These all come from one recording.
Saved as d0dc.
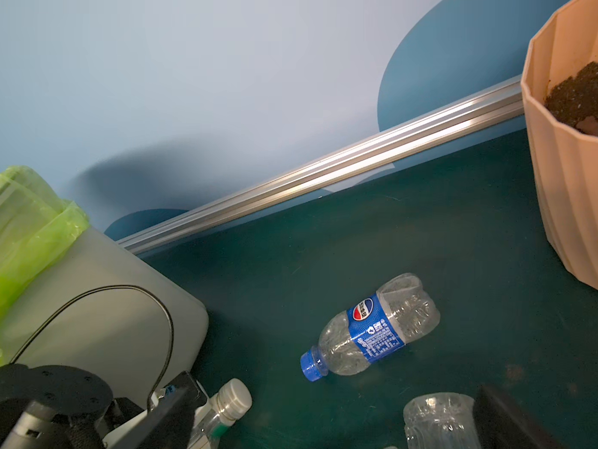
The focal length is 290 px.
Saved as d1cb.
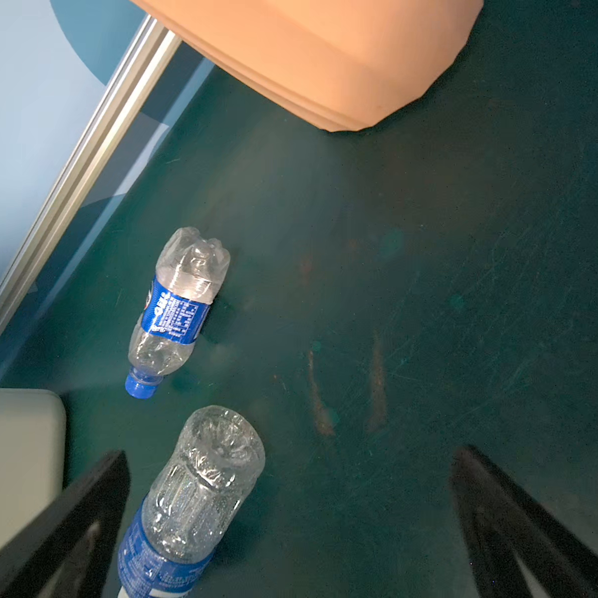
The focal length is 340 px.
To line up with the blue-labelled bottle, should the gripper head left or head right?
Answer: left
